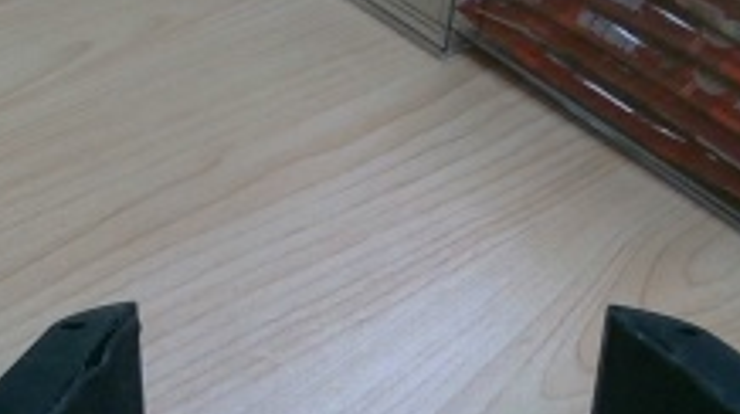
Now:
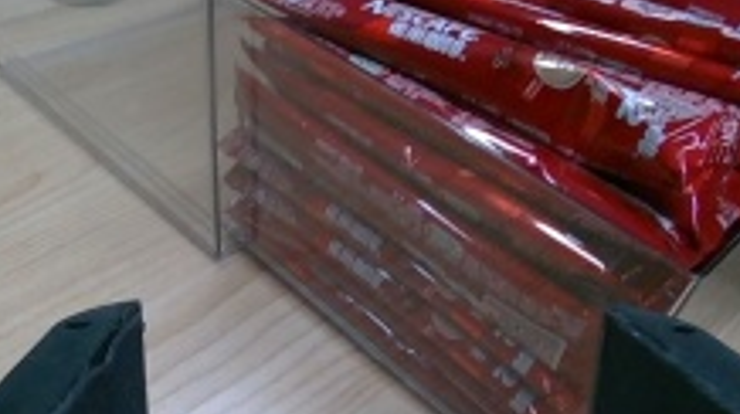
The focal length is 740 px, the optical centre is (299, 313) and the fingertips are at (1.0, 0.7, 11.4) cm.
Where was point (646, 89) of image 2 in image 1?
out of view
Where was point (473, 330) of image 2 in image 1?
out of view
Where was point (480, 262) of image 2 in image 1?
out of view
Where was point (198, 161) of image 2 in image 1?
out of view
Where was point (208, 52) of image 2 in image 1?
out of view
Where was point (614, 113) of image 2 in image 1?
out of view
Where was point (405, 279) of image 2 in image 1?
[668, 37]
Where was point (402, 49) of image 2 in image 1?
out of view
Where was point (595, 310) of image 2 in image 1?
out of view
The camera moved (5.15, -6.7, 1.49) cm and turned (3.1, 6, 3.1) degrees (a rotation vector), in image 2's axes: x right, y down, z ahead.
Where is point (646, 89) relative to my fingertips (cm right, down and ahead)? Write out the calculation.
In image 1: out of view, so can't triangulate
Estimated depth ≈ 20.4 cm
Right of the camera = (x − centre x) × depth / focal length = (646 − 299) × 20.4 / 740 = 9.6 cm
Down from the camera = (y − centre y) × depth / focal length = (89 − 313) × 20.4 / 740 = -6.2 cm
From the fingertips = (right, down, depth) − fingertips = (9.6, -6.2, 20.4) − (1.0, 0.7, 11.4) = (8.6, -6.9, 9.0) cm
Between the fingers? no
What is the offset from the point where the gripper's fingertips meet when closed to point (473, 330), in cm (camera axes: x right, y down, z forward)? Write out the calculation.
In image 1: out of view, so can't triangulate
Estimated depth ≈ 21.0 cm
Right of the camera = (x − centre x) × depth / focal length = (473 − 299) × 21.0 / 740 = 4.9 cm
Down from the camera = (y − centre y) × depth / focal length = (330 − 313) × 21.0 / 740 = 0.5 cm
From the fingertips = (right, down, depth) − fingertips = (4.9, 0.5, 21.0) − (1.0, 0.7, 11.4) = (3.9, -0.2, 9.6) cm
Between the fingers? no
